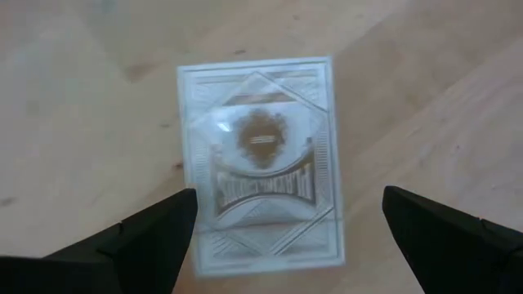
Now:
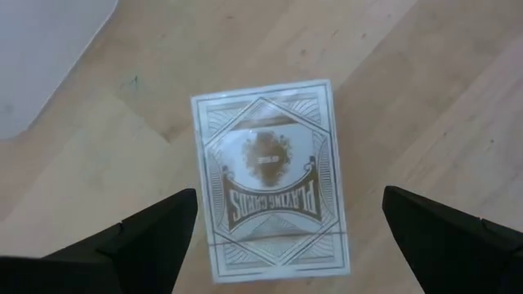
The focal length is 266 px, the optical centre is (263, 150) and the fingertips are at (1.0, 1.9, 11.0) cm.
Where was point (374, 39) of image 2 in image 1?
[370, 21]
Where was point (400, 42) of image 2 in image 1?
[395, 29]
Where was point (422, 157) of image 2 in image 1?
[393, 150]
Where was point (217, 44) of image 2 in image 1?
out of view
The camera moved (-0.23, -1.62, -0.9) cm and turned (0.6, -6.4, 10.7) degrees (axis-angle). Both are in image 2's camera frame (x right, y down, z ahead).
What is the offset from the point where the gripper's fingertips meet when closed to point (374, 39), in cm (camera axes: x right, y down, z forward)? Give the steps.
In image 1: (370, 21)
Lens distortion: small
With the camera's turn undone = (370, 21) rotated by (-0.6, 6.4, -10.7) degrees = (378, -3)
Shift in y = -3 − 39 = -42 px
Pixels from centre = -3 − 150 = -153 px
Depth = (focal length × move down − pixels from centre × move ahead) ÷ shift = (266 × (-1.62) − (-153) × (-0.9)) ÷ (-42) = (-430.92 − 137.7) ÷ (-42) = -568.62 ÷ (-42) = 13.5 cm
Right of the camera = (x − centre x) × depth ÷ focal length = (374 − 263) × 13.5 ÷ 266 = 5.6 cm
Down from the camera = (y − centre y) × depth ÷ focal length = (39 − 150) × 13.5 ÷ 266 = -5.6 cm
Offset = (right, down, depth) − fingertips = (5.6, -5.6, 13.5) − (1.0, 1.9, 11.0) = (4.6, -7.5, 2.5) cm
Between the fingers? no
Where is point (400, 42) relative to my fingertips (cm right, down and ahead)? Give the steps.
In image 1: (395, 29)
Lens distortion: small
With the camera's turn undone = (395, 29) rotated by (-0.6, 6.4, -10.7) degrees = (407, -1)
Shift in y = -1 − 42 = -43 px
Pixels from centre = -1 − 150 = -151 px
Depth = (focal length × move down − pixels from centre × move ahead) ÷ shift = (266 × (-1.62) − (-151) × (-0.9)) ÷ (-43) = (-430.92 − 135.9) ÷ (-43) = -566.82 ÷ (-43) = 13.2 cm
Right of the camera = (x − centre x) × depth ÷ focal length = (400 − 263) × 13.2 ÷ 266 = 6.8 cm
Down from the camera = (y − centre y) × depth ÷ focal length = (42 − 150) × 13.2 ÷ 266 = -5.4 cm
Offset = (right, down, depth) − fingertips = (6.8, -5.4, 13.2) − (1.0, 1.9, 11.0) = (5.8, -7.3, 2.2) cm
Between the fingers? no
